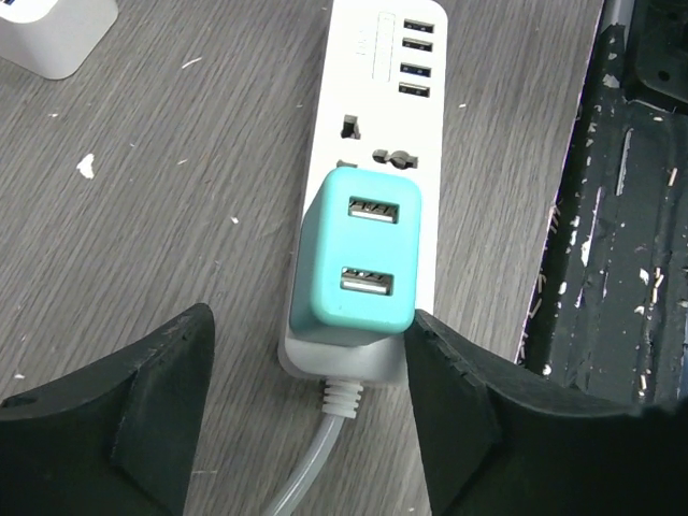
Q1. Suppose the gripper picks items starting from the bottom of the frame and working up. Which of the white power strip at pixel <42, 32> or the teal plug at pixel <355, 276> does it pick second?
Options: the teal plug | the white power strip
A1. the white power strip

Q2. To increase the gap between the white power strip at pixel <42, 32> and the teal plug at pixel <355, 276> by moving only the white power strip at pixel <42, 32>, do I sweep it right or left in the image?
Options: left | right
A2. left

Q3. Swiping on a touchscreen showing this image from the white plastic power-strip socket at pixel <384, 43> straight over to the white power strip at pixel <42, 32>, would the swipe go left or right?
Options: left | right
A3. left

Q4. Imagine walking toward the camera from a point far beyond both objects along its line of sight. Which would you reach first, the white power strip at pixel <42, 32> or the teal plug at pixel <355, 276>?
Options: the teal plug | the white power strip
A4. the white power strip

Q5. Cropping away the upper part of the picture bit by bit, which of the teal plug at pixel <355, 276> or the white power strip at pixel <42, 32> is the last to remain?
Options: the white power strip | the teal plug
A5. the teal plug

